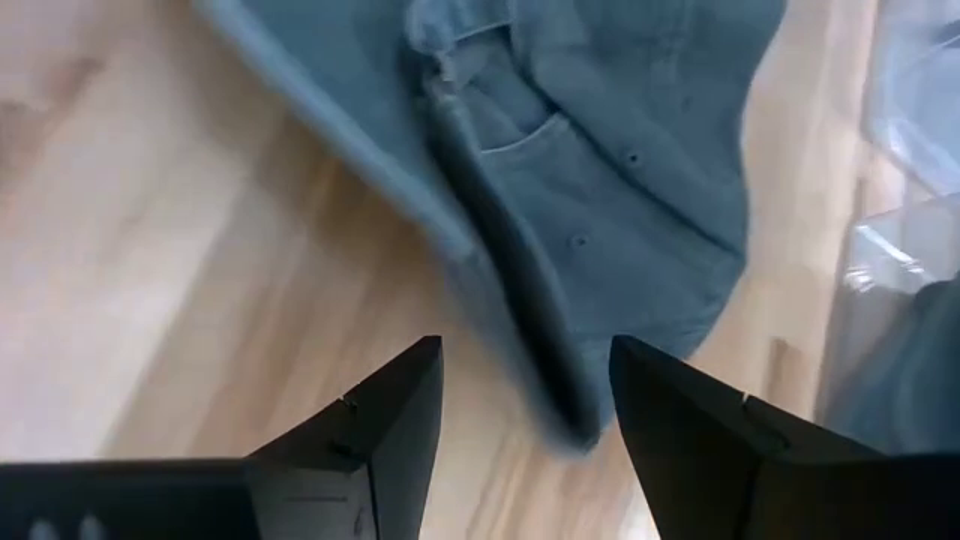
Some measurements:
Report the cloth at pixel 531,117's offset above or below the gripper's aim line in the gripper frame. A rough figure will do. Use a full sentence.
In the tool frame, the vertical correction needed to align with the cloth at pixel 531,117 is 5 cm up.
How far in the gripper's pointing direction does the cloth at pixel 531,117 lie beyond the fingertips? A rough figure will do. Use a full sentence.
To be level with the cloth at pixel 531,117, the gripper must still advance 9 cm.
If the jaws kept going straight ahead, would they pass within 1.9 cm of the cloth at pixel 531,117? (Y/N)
N
